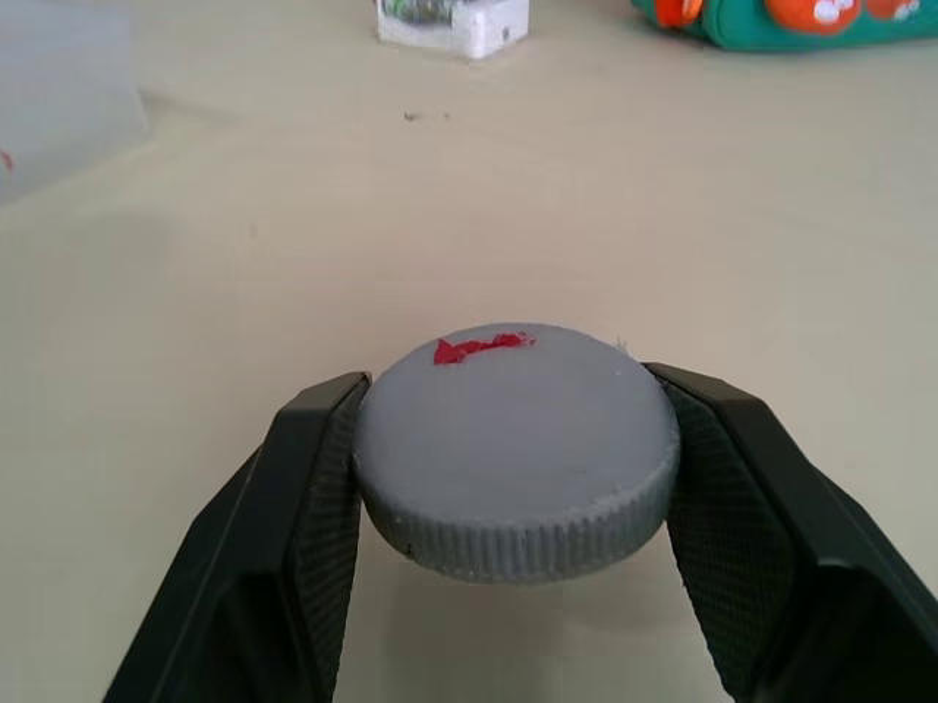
the round grey lid how wide
(Unit: meters)
0.044 m.

